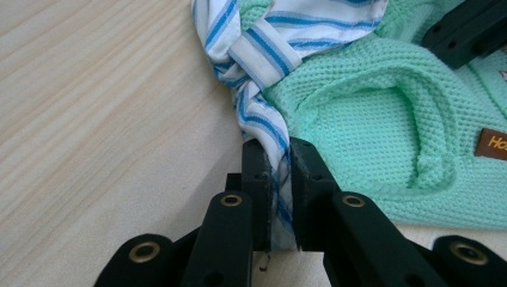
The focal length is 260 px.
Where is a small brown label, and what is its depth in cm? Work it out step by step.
Position in the image: (492, 146)
Endpoints: (490, 156), (494, 130)
Apparent size = √((494 − 490)² + (156 − 130)²) = 26 px
Physical size ≈ 1.2 cm
Depth = focal length × physical size / apparent size = 260 × 1.2 / 26 = 12.0 cm
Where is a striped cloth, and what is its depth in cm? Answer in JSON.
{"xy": [303, 26], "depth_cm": 11.7}
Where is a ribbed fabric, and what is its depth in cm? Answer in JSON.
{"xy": [391, 113], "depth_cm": 12.7}
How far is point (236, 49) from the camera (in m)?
0.102
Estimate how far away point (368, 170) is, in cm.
11.4
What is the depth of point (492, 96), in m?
0.139
